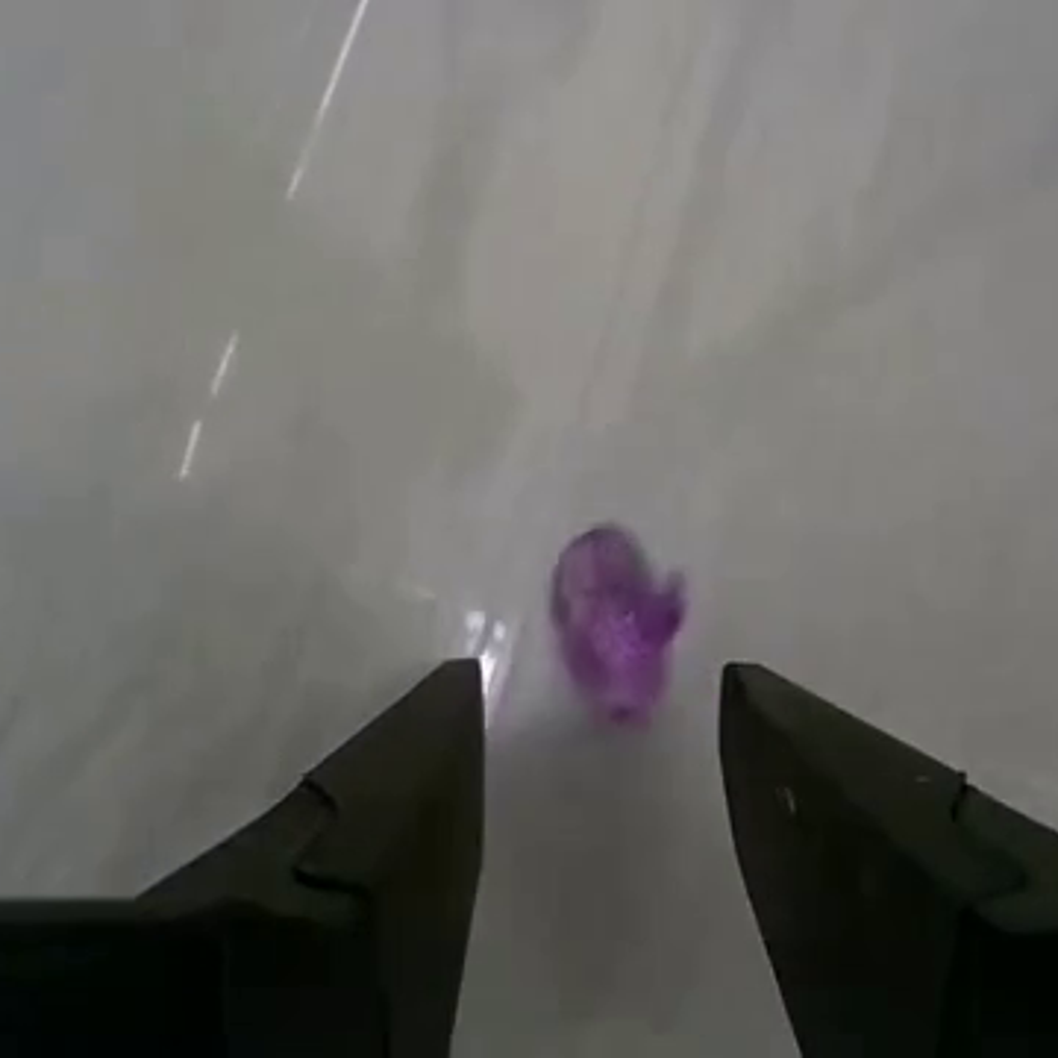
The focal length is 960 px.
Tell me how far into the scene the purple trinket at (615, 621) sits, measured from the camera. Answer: 12.6 centimeters.
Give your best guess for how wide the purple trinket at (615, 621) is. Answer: 1.7 centimeters.
